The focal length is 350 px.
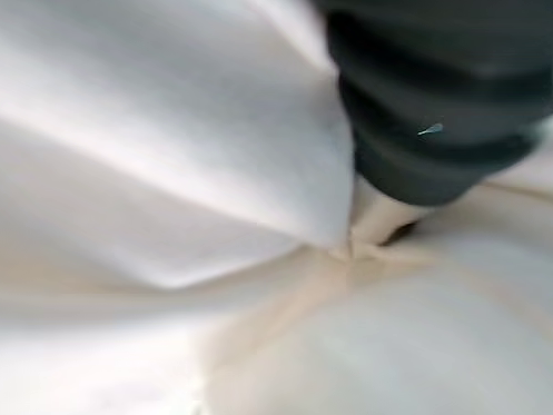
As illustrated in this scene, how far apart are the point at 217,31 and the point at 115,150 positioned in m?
0.028

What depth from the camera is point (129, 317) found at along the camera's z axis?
7.0 centimetres

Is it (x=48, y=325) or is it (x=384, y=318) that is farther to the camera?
(x=384, y=318)

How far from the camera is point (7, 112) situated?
6.1cm

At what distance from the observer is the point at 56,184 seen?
0.066 m

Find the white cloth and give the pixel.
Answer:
(125, 193)

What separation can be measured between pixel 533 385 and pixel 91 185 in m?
0.109

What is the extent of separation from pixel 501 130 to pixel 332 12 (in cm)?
3.6

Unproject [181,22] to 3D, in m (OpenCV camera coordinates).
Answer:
(-0.016, -0.031, 0.061)

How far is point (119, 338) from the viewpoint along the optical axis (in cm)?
7.2

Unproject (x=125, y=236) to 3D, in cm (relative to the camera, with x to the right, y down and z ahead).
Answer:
(-3.0, 0.6, 6.8)

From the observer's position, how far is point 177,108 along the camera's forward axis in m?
0.062

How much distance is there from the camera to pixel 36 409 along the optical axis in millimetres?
67

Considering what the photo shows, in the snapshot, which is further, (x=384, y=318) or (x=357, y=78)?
(x=384, y=318)

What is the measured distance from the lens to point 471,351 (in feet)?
0.291

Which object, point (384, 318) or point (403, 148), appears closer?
point (403, 148)

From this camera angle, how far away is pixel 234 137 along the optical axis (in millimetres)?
68

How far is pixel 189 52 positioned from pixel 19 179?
0.041 meters
